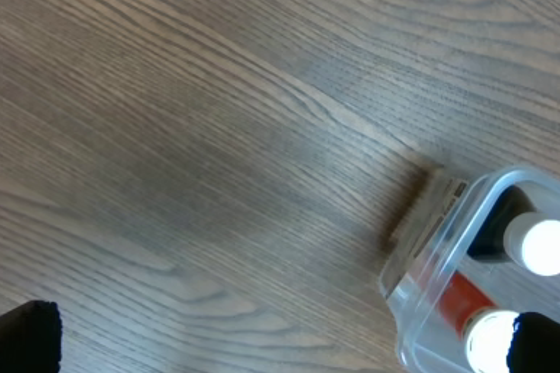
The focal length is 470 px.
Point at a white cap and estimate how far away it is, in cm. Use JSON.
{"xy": [540, 241], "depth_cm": 24.0}
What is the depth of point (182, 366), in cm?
35.4
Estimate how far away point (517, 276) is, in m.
0.362
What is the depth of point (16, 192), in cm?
33.2
